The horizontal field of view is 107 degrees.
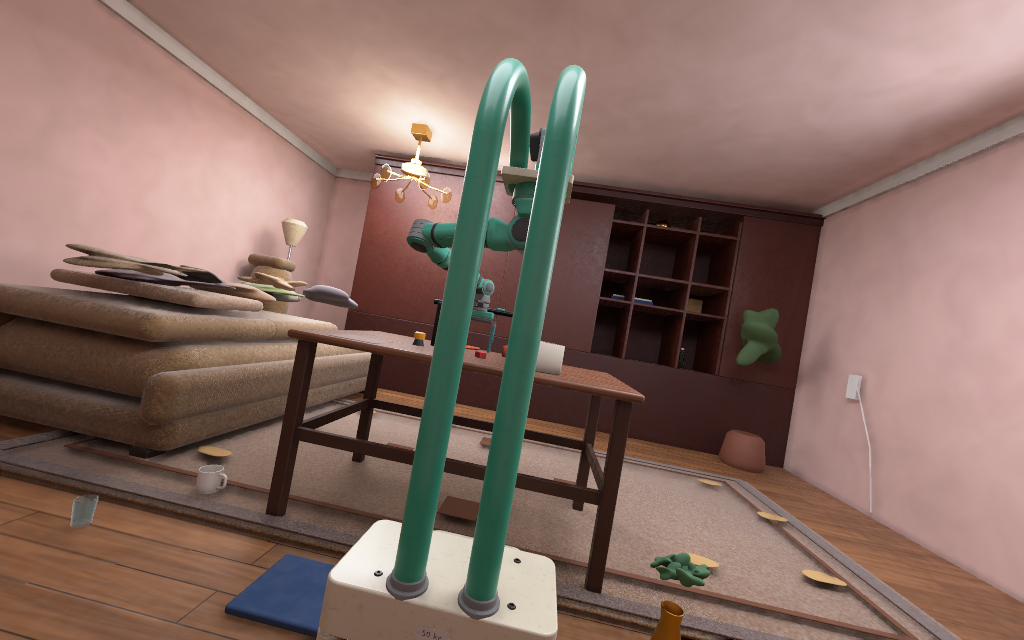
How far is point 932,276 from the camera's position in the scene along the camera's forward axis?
271.9cm

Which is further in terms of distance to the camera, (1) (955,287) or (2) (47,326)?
(1) (955,287)

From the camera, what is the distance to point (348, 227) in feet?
17.708

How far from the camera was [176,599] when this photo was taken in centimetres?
109.0

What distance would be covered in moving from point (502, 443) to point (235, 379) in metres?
2.134

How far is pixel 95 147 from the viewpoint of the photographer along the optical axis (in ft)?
8.831

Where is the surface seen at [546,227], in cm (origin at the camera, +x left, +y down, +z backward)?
(-6.3, -17.0, -69.8)

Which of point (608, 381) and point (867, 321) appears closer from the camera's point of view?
point (608, 381)

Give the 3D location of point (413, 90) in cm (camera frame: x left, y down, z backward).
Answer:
(82.3, -191.7, -317.3)

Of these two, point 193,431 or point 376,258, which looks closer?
point 193,431

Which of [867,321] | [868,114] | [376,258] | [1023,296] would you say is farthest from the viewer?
[376,258]

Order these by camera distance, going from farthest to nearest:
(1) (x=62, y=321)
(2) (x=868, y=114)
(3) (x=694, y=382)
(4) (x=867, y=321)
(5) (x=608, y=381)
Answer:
(3) (x=694, y=382)
(4) (x=867, y=321)
(2) (x=868, y=114)
(1) (x=62, y=321)
(5) (x=608, y=381)

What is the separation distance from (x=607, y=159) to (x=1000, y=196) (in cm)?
265.5

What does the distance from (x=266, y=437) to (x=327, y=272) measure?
357.2 centimetres

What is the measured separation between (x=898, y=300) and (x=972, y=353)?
0.687 m

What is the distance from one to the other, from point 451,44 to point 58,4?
2.450 m

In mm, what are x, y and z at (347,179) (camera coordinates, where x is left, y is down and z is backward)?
(2350, -2008, -5427)

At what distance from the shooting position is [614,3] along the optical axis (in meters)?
2.042

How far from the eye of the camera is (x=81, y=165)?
263.3cm

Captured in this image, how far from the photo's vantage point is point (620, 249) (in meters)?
4.779

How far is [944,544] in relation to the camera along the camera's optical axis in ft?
7.716

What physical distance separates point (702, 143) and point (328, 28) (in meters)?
2.975

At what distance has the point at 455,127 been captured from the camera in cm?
366.3
